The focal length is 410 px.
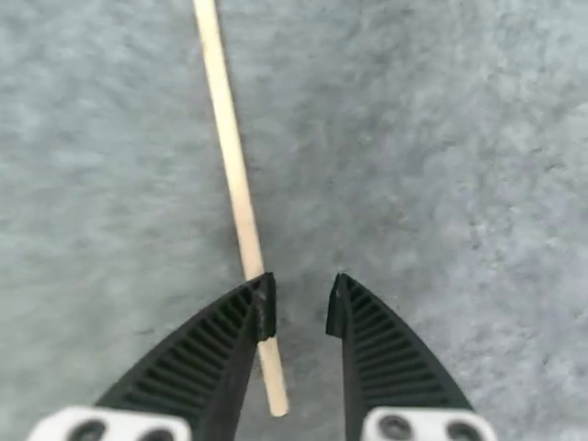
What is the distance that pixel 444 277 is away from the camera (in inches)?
5.47

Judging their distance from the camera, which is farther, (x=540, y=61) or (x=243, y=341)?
(x=540, y=61)

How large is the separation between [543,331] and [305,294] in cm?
8.6

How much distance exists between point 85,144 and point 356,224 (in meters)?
0.085

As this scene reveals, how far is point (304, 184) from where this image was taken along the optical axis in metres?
0.131

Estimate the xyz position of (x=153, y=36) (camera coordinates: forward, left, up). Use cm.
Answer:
(12.3, 4.4, 5.4)

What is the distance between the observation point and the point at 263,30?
0.128 m

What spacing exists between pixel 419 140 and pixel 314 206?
4.2 cm

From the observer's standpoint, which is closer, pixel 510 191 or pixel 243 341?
pixel 243 341

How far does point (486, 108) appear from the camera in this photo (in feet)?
0.463

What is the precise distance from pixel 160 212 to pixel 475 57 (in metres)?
0.115

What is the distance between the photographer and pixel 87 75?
12.0 centimetres

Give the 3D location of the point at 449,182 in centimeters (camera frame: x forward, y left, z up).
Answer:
(13.9, -4.9, 1.3)

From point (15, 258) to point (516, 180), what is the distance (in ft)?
0.522

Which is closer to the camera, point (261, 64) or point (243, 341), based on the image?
point (243, 341)

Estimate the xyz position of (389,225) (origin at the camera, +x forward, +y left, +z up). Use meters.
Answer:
(0.136, -0.028, -0.002)

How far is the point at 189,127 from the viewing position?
12.5 centimetres

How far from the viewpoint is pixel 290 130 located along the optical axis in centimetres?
13.0

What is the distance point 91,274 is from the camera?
0.396 feet

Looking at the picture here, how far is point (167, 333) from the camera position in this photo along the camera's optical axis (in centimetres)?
12.4
